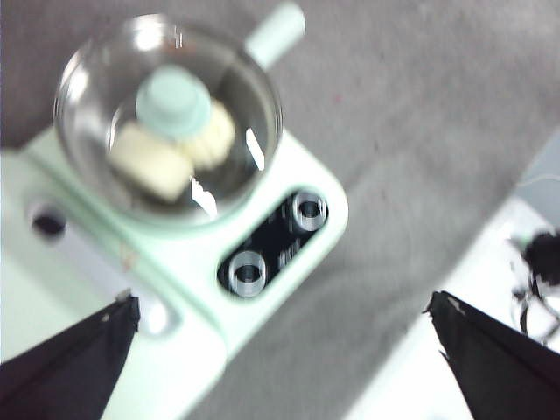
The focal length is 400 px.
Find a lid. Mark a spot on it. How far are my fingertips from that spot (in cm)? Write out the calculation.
Where the fingertips would meet: pixel (289, 305), depth ≈ 12.3 cm
Lid: pixel (168, 118), depth ≈ 25.4 cm
Forward = object depth - fingertip depth = 25.4 - 12.3 = 13.1 cm
Right of the fingertips ≈ -7.6 cm
Down from the fingertips ≈ -8.8 cm
Straight-line distance = √(forward² + right² + down²) = √(13.1² + (-7.6)² + (-8.8)²) = 17.5 cm
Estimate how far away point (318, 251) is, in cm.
38.5
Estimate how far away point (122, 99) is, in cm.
30.1
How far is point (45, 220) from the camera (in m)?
0.270
